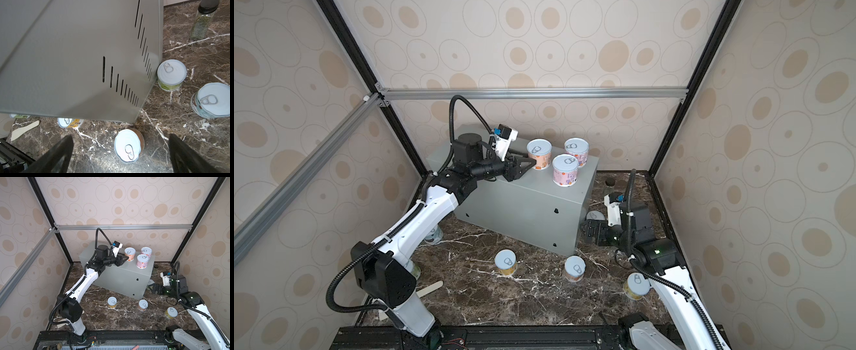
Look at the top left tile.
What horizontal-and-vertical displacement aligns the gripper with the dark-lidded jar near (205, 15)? 9 inches to the right, then 5 inches up.
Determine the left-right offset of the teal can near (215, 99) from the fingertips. 9 inches to the right.
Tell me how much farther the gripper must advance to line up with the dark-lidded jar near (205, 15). 10 inches.
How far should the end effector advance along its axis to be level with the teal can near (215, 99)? 5 inches.
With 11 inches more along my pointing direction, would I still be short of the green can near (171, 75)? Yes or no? No.
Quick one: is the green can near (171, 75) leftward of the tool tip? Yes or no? No.
